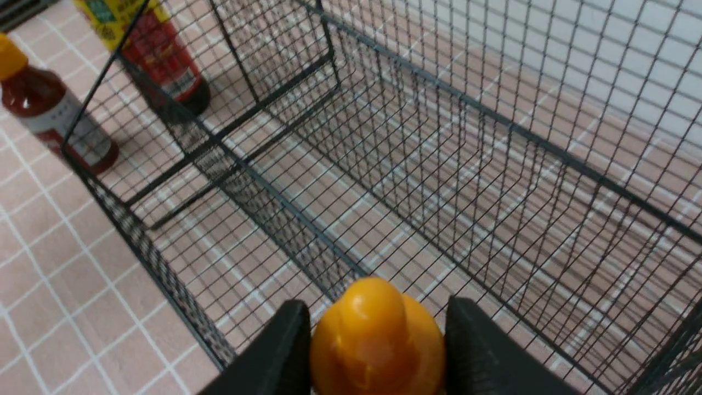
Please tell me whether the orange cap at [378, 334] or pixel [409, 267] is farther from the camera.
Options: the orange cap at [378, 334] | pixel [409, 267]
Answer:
pixel [409, 267]
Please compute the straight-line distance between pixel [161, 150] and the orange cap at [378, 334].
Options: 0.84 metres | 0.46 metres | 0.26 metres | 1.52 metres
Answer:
0.46 metres
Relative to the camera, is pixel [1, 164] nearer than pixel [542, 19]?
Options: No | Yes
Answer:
No
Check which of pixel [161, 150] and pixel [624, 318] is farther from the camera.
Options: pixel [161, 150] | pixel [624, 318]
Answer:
pixel [161, 150]
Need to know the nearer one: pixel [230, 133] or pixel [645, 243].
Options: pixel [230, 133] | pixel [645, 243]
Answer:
pixel [645, 243]
